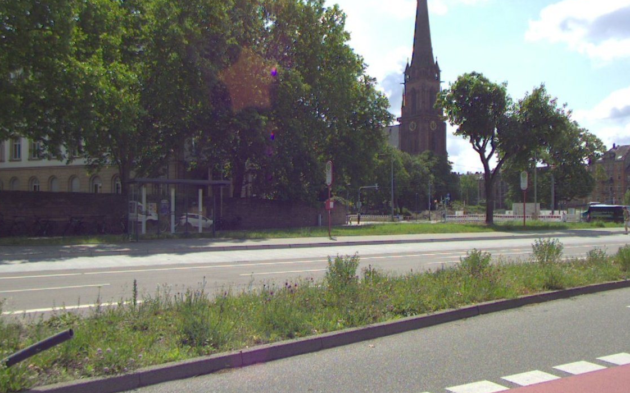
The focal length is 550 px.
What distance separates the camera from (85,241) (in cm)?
2039

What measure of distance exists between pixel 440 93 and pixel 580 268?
32.9 metres

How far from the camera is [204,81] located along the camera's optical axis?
27.2 meters

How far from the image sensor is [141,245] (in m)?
19.5

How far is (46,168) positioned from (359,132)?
34.5 m

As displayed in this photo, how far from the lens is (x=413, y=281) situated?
27.3ft

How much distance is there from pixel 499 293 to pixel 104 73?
20898 millimetres

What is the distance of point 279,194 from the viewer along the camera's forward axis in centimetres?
4567

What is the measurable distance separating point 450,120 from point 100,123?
26.2m

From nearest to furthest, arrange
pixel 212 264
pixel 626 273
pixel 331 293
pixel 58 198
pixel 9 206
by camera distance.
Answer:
1. pixel 331 293
2. pixel 626 273
3. pixel 212 264
4. pixel 9 206
5. pixel 58 198

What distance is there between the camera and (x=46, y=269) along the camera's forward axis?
14.0 meters

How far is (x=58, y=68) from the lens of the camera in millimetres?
22378

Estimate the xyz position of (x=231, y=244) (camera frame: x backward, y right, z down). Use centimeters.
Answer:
(-2144, -328, 180)

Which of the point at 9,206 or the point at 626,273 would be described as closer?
the point at 626,273

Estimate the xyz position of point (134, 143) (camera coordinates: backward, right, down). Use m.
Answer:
(-38.59, -12.89, -3.63)

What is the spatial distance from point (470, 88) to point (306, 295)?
35.5 m

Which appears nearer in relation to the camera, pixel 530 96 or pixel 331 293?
pixel 331 293

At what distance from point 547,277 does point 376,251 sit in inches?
415

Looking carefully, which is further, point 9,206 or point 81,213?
point 81,213

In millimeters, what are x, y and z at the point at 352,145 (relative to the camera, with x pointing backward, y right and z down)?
(-49663, 3207, -4319)

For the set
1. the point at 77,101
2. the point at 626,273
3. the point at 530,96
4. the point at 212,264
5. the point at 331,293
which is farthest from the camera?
the point at 530,96

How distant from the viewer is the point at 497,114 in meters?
41.7

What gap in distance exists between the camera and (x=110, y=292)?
359 inches
